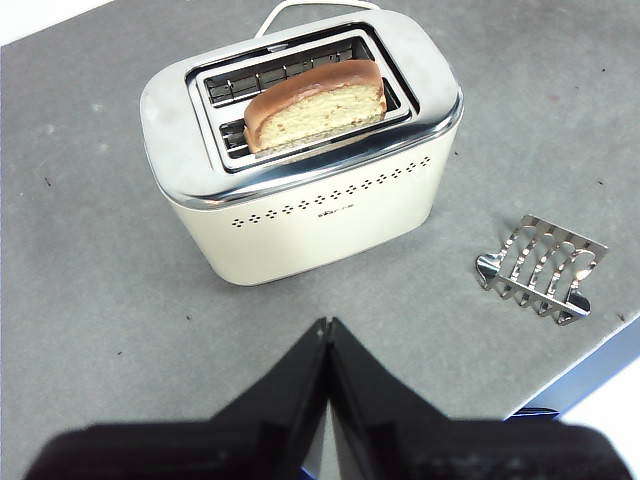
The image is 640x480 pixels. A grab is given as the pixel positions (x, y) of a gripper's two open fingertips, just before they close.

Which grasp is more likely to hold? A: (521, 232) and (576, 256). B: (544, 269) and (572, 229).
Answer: B

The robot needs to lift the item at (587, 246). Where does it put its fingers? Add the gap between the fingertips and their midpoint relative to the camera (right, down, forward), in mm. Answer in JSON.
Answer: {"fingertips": [[547, 271], [567, 227]], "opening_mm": 55, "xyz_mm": [221, 8, 439]}

